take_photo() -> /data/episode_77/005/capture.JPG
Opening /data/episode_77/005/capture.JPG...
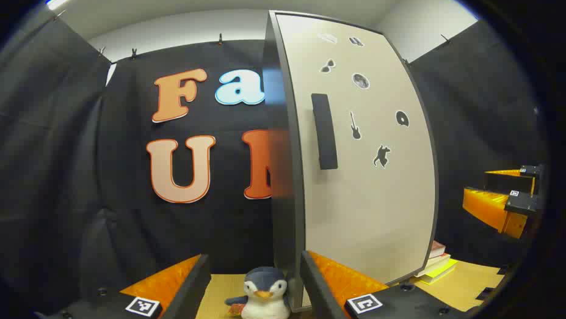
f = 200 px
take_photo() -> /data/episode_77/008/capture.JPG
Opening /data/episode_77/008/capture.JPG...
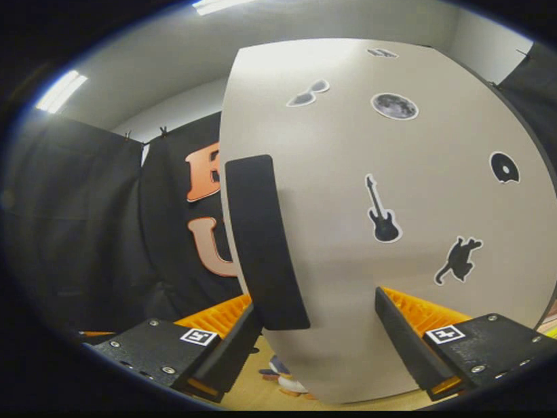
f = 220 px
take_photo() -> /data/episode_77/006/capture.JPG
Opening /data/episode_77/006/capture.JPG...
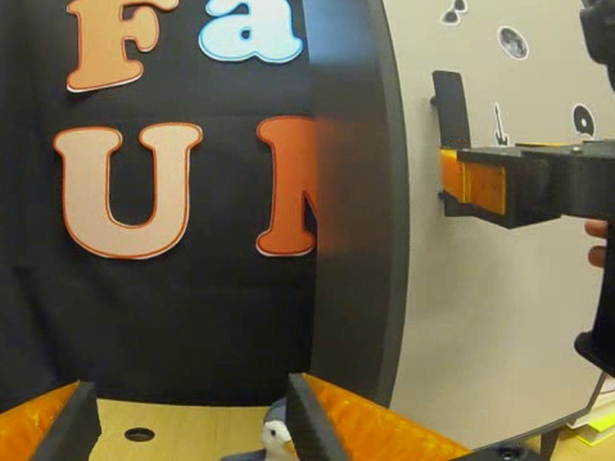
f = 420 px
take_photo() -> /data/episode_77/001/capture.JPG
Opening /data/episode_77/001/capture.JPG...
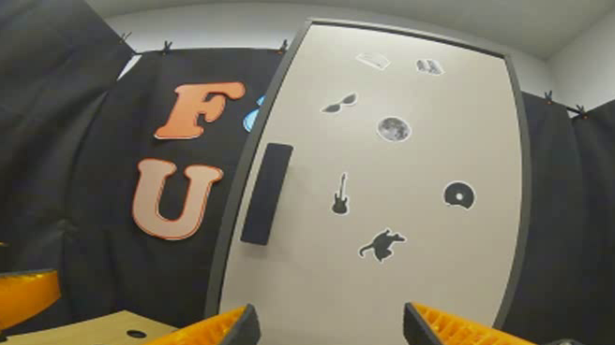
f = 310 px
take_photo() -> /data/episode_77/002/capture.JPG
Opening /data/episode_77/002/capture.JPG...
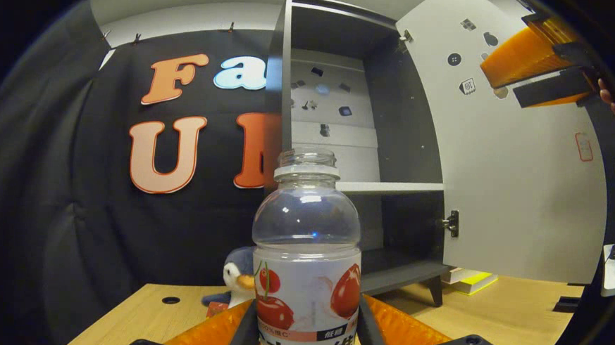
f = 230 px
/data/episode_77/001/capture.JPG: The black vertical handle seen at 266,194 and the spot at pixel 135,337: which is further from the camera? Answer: spot at pixel 135,337
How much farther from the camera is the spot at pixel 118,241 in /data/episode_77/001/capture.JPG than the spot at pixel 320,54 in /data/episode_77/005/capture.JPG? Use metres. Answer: 0.409
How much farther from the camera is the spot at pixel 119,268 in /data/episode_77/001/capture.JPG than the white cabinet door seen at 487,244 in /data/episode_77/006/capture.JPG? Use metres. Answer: 0.371
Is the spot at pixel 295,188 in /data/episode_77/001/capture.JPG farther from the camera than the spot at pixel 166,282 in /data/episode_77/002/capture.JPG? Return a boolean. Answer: False
